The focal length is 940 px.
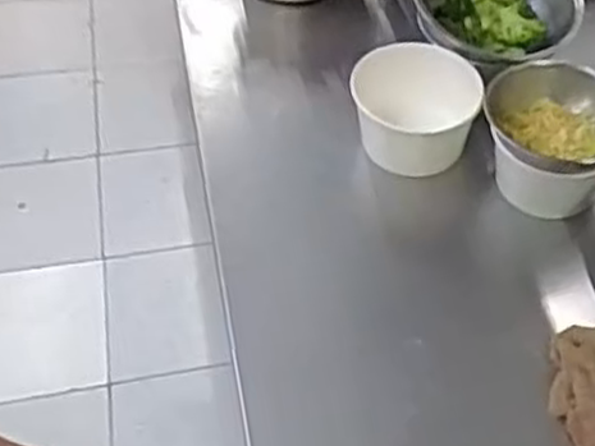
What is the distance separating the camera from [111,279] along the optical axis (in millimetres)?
2087

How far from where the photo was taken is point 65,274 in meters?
2.068

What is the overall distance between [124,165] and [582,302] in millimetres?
1537

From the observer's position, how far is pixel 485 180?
39.75 inches

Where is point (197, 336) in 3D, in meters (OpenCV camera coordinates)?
(-0.191, 0.223, 1.900)

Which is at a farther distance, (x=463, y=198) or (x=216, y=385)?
(x=216, y=385)

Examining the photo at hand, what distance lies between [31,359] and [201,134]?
1.022 meters

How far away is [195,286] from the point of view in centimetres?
199.5

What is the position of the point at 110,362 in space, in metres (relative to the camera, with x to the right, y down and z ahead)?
(-0.359, 0.273, 1.928)

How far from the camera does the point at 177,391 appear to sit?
187.8cm

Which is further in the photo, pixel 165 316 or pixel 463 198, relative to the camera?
pixel 165 316

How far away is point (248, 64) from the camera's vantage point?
1.161 meters

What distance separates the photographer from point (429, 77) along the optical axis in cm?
99.0

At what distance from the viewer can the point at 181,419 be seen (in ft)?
6.194

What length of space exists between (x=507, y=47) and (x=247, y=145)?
0.309m

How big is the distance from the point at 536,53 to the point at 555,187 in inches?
7.21

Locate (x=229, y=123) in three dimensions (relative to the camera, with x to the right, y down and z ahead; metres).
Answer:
(-0.075, -0.114, 1.095)

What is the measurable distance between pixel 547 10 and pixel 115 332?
3.907 ft

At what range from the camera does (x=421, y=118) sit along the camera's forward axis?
0.949 metres

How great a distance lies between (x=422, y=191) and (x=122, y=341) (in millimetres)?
1094

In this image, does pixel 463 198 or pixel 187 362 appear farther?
pixel 187 362
